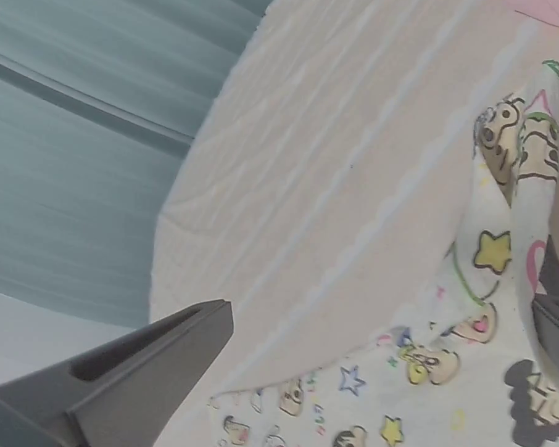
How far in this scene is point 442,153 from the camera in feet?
0.656

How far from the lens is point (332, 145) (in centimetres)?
33.1

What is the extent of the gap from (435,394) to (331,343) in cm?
10.6

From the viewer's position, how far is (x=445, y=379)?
0.168 meters

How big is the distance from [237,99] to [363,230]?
1.979 ft

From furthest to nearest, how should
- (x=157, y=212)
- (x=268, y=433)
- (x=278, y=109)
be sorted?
(x=157, y=212)
(x=278, y=109)
(x=268, y=433)

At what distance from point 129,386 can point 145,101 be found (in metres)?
1.405

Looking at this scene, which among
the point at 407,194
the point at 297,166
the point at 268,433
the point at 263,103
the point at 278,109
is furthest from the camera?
the point at 263,103

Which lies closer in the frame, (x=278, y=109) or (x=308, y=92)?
(x=308, y=92)

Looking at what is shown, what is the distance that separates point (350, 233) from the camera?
0.275 meters

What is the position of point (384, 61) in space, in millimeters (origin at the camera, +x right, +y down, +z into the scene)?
(102, -162, 283)

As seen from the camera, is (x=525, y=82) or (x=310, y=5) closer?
(x=525, y=82)

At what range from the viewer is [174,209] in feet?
3.495

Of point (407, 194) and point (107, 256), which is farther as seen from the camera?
point (107, 256)

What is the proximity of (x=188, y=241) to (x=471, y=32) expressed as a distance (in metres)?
0.722

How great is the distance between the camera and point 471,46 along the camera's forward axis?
0.186 m

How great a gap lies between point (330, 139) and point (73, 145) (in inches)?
55.75

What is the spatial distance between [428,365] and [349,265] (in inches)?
4.20

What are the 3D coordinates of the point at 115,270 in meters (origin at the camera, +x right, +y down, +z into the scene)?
(-0.966, 0.303, 1.900)

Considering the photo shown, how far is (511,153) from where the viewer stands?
0.147 m

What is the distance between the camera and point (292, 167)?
15.82 inches

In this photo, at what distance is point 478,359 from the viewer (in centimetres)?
15.3

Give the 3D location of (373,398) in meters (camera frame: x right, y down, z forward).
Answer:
(0.059, 0.127, 0.215)
